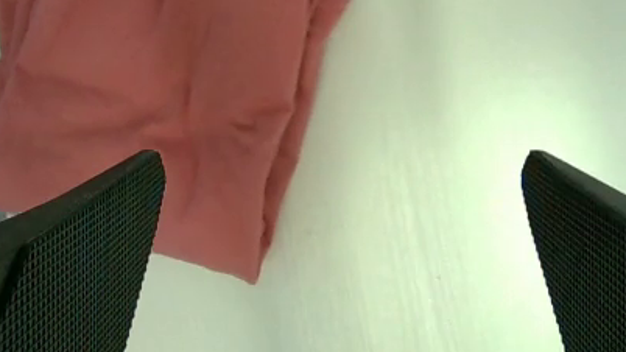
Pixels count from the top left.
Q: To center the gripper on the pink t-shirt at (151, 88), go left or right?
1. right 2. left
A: 2
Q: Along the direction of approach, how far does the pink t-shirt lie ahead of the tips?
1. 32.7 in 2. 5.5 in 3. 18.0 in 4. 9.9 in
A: 2
